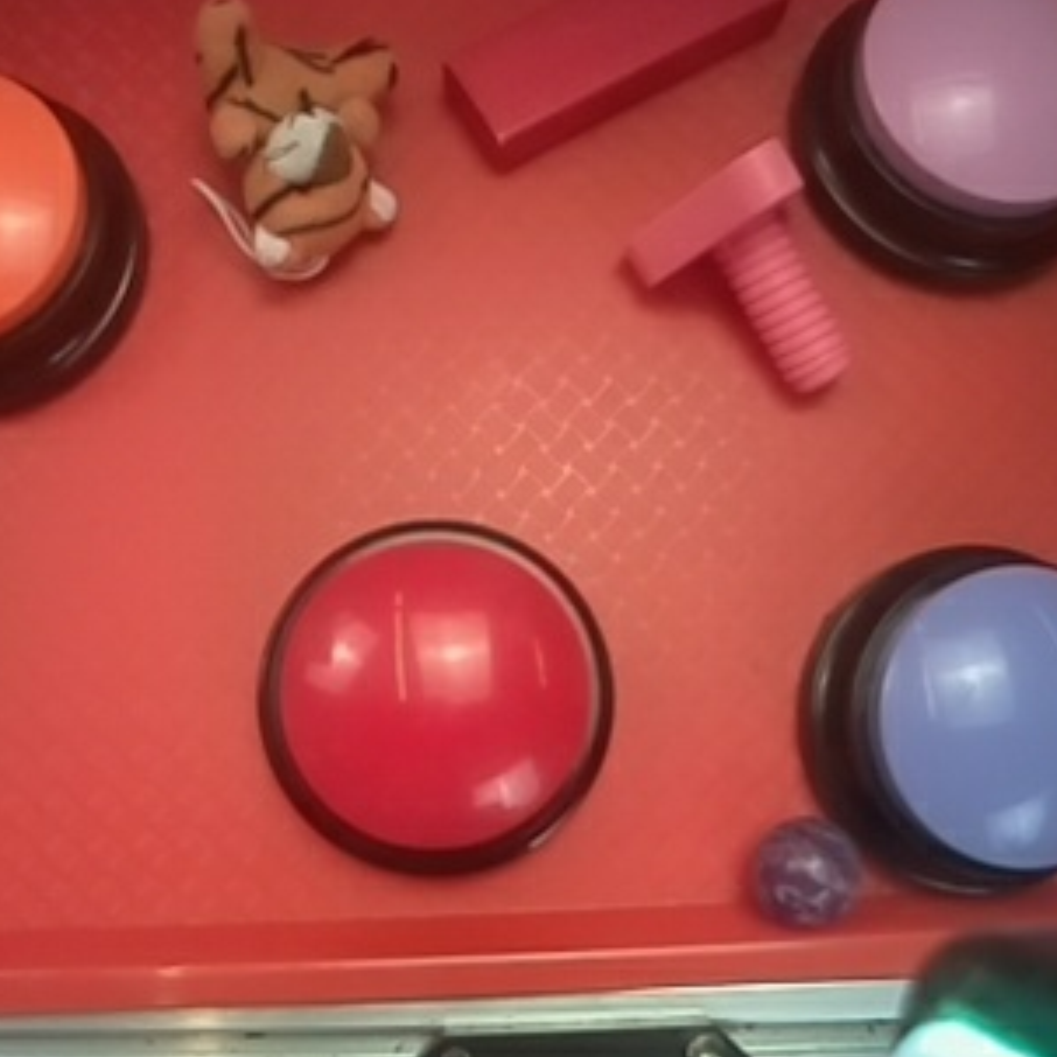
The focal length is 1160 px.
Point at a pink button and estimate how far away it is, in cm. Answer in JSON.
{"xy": [988, 96], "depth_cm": 27.3}
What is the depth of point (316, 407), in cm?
30.0
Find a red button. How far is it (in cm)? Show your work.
Location: (435, 694)
Endpoints: (310, 821), (558, 574)
Span in pixels = √((558 − 310)² + (821 − 574)²) = 350 px
True span ≈ 8.4 cm
Distance from the camera = focal length × true span / span in pixels = 1160 × 8.4 / 350 = 27.8 cm
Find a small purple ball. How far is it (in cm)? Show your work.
Location: (806, 873)
Endpoints: (810, 817), (810, 929)
Span in pixels = 929 − 817 = 112 px
True span ≈ 2.8 cm
Distance from the camera = focal length × true span / span in pixels = 1160 × 2.8 / 112 = 29.0 cm
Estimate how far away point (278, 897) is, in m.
0.293
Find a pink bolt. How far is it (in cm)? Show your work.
Location: (754, 260)
Endpoints: (696, 191), (834, 380)
Span in pixels = √((834 − 696)² + (380 − 191)²) = 234 px
True span ≈ 5.9 cm
Distance from the camera = focal length × true span / span in pixels = 1160 × 5.9 / 234 = 29.2 cm
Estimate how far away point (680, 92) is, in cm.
30.7
